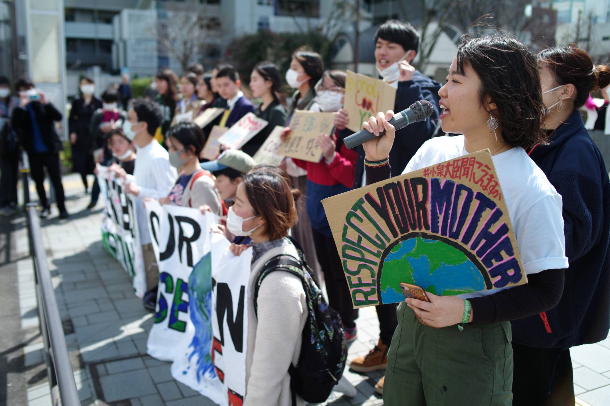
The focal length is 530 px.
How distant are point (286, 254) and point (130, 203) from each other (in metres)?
2.94

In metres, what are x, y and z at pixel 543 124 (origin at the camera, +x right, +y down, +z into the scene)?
(0.77, -0.25, 1.72)

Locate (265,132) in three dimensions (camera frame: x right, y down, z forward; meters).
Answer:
(-0.38, -0.68, 5.14)

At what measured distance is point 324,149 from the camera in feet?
12.1

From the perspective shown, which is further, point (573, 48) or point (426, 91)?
point (426, 91)

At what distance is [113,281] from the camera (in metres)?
5.82

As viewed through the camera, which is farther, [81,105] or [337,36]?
[337,36]

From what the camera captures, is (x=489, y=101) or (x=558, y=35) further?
(x=558, y=35)

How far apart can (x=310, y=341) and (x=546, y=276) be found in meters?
1.36

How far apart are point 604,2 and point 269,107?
24.6 ft

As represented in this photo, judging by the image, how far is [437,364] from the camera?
1.72 m

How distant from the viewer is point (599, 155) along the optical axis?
2.13 m

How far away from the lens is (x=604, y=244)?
205cm

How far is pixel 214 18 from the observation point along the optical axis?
119 ft

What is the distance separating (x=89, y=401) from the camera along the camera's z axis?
3.48 metres

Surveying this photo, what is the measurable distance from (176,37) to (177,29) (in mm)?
491

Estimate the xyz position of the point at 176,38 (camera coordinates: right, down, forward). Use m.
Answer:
(-7.93, -10.12, 32.88)

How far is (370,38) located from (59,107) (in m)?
21.6

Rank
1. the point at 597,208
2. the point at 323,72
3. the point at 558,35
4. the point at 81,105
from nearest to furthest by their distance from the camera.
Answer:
the point at 597,208 → the point at 323,72 → the point at 81,105 → the point at 558,35

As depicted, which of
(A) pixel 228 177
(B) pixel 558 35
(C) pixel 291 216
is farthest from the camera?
(B) pixel 558 35

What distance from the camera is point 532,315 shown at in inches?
67.4

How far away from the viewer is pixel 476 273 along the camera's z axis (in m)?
1.54

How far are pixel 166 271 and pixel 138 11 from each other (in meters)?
41.5
